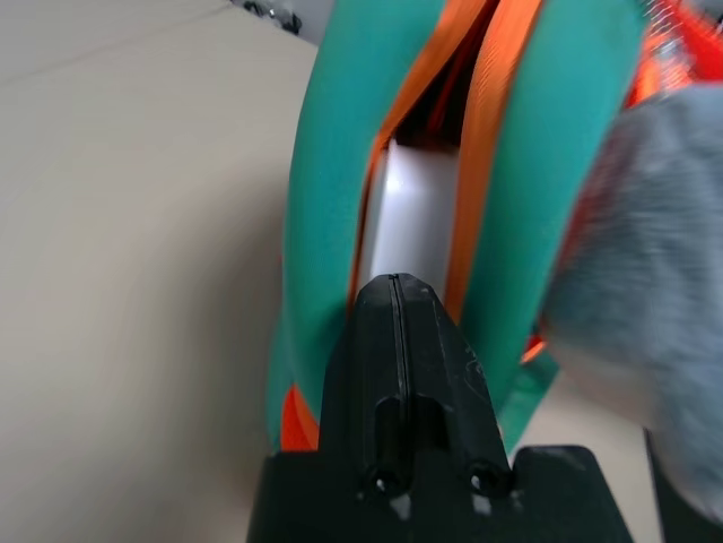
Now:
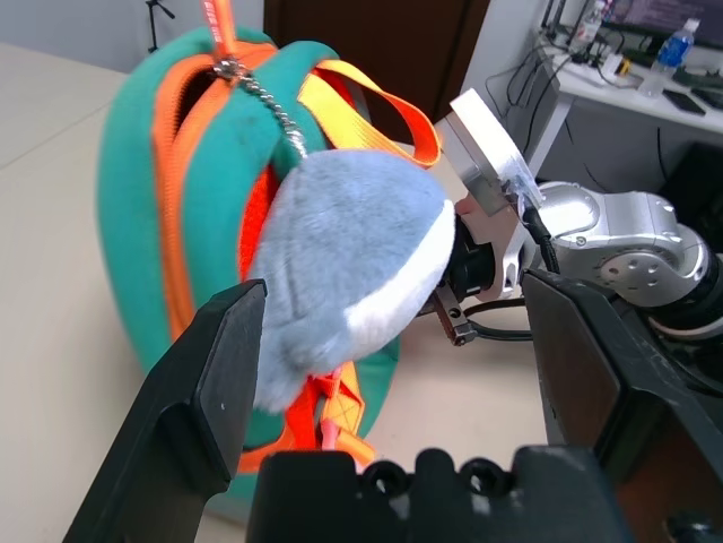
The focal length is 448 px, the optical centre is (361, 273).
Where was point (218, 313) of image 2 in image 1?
on the gripper
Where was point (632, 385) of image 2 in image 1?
on the gripper
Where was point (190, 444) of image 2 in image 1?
on the gripper
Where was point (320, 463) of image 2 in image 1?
on the gripper
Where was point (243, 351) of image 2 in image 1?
on the gripper
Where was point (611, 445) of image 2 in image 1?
on the gripper
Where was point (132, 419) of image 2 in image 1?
on the gripper
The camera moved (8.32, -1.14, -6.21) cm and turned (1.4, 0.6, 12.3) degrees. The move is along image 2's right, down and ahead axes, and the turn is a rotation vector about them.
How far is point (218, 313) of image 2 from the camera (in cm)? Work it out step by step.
Same point in image 1: it moves with the camera, so can't triangulate
Estimated depth ≈ 9.9 cm
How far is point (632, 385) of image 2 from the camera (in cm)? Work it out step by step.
Same point in image 1: it moves with the camera, so can't triangulate
Estimated depth ≈ 7.3 cm
